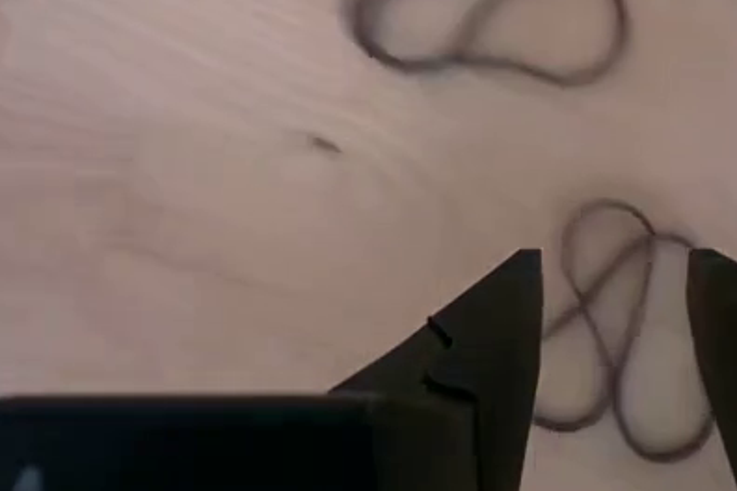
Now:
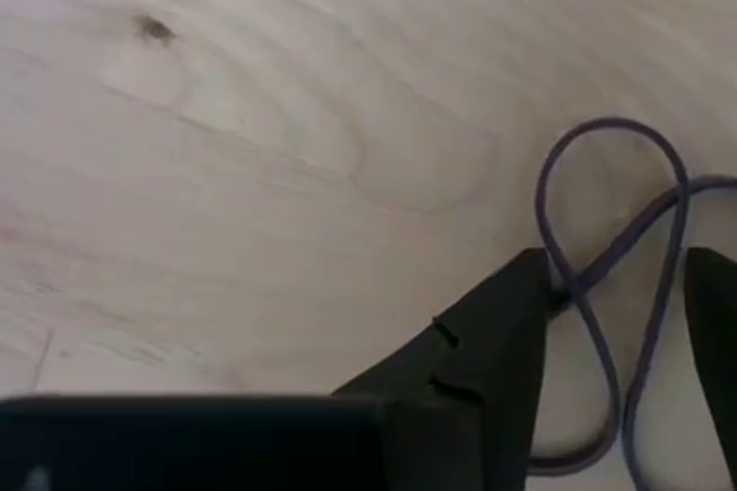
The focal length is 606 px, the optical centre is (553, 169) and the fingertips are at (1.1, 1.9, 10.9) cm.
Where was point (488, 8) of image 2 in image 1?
[535, 137]
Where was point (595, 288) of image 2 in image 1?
[595, 303]
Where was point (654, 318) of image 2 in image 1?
[631, 320]
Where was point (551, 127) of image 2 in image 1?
[571, 206]
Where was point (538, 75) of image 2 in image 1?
[562, 177]
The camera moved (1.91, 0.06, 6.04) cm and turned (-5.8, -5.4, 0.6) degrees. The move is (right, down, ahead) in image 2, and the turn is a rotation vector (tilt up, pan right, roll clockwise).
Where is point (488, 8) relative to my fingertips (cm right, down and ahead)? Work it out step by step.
In image 1: (535, 137)
Lens distortion: small
With the camera's turn undone = (535, 137) rotated by (5.8, 5.4, -0.6) degrees = (592, 75)
Shift in x = 592 − 488 = 104 px
Pixels from centre = 592 − 553 = 39 px
Depth = (focal length × move right − pixels from centre × move ahead) / shift = (606 × 1.91 − 39 × 6.04) / 104 = (1157.46 − 235.56) / 104 = 921.9 / 104 = 8.9 cm
Right of the camera = (x − centre x) × depth / focal length = (488 − 553) × 8.9 / 606 = -1.0 cm
Down from the camera = (y − centre y) × depth / focal length = (8 − 169) × 8.9 / 606 = -2.4 cm
Offset = (right, down, depth) − fingertips = (-1.0, -2.4, 8.9) − (1.1, 1.9, 10.9) = (-2.1, -4.3, -2.0) cm
Between the fingers? no
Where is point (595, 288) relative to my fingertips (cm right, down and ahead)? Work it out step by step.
In image 1: (595, 303)
Lens distortion: small
With the camera's turn undone = (595, 303) rotated by (5.8, 5.4, -0.6) degrees = (653, 240)
Shift in x = 653 − 595 = 58 px
Pixels from centre = 653 − 553 = 100 px
Depth = (focal length × move right − pixels from centre × move ahead) / shift = (606 × 1.91 − 100 × 6.04) / 58 = (1157.46 − 604) / 58 = 553.46 / 58 = 9.5 cm
Right of the camera = (x − centre x) × depth / focal length = (595 − 553) × 9.5 / 606 = 0.7 cm
Down from the camera = (y − centre y) × depth / focal length = (288 − 169) × 9.5 / 606 = 1.9 cm
Offset = (right, down, depth) − fingertips = (0.7, 1.9, 9.5) − (1.1, 1.9, 10.9) = (-0.4, 0.0, -1.4) cm
Between the fingers? yes
